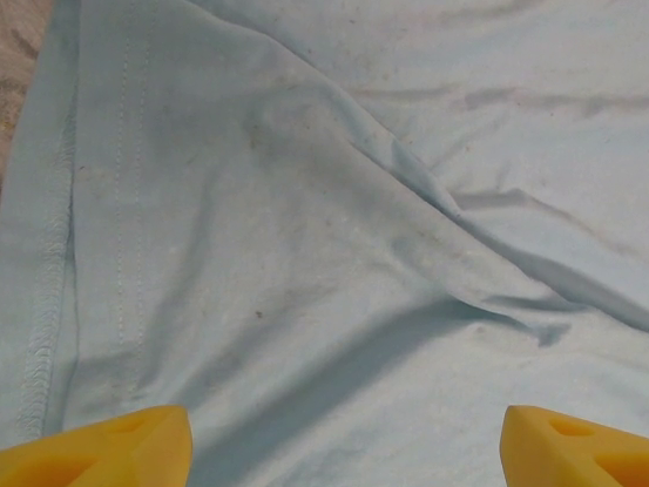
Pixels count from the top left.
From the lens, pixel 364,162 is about 20.0 cm away.
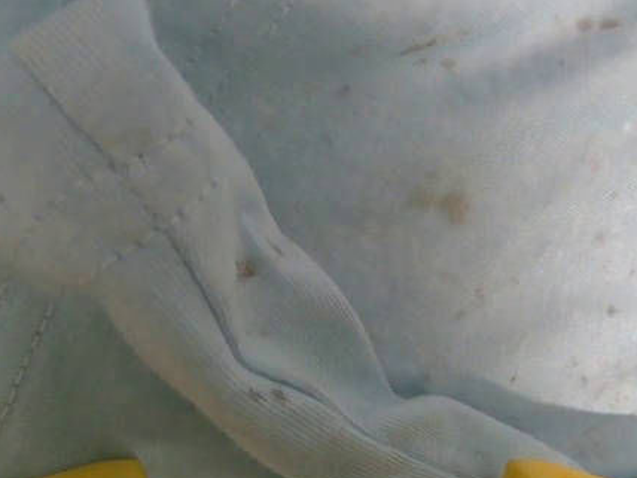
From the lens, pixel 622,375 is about 10.9 cm away.
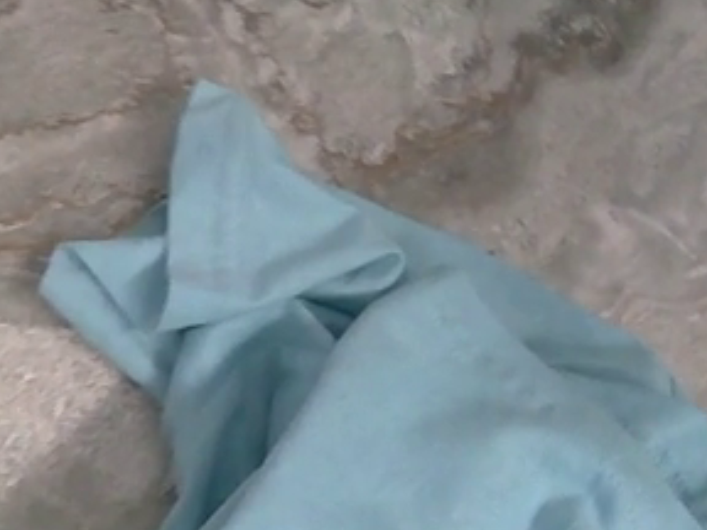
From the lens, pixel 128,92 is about 32.5 cm away.
